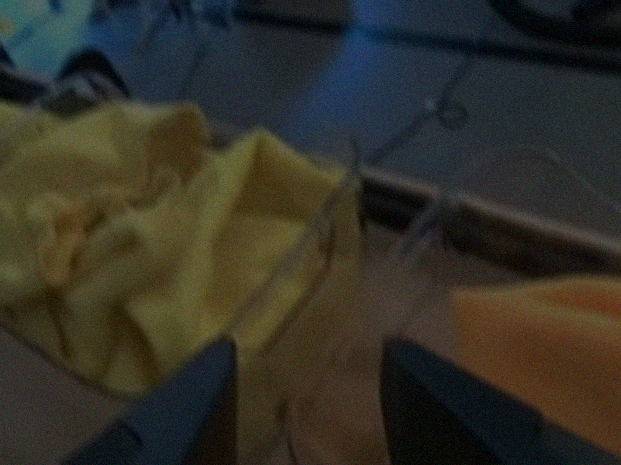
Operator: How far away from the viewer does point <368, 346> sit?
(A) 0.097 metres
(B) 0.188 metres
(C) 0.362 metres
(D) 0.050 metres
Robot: (C) 0.362 metres
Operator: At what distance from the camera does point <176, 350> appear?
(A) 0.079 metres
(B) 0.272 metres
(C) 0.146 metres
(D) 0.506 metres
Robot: (B) 0.272 metres
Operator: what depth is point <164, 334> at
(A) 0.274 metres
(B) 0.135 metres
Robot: (A) 0.274 metres
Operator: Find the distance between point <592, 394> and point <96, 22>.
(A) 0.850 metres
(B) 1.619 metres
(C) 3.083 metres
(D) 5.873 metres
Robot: (C) 3.083 metres
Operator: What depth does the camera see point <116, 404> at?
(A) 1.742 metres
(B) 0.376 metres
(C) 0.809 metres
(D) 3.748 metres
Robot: (B) 0.376 metres
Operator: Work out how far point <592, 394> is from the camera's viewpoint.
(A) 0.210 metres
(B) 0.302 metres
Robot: (A) 0.210 metres
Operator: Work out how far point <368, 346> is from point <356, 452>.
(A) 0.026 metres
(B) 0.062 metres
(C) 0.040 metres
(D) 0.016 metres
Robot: (B) 0.062 metres
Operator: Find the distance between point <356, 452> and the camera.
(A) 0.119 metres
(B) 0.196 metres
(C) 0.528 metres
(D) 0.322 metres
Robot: (D) 0.322 metres
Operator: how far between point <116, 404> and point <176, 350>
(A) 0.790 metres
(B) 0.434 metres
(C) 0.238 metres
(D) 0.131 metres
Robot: (D) 0.131 metres
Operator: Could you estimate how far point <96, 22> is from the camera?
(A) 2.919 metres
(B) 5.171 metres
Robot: (A) 2.919 metres
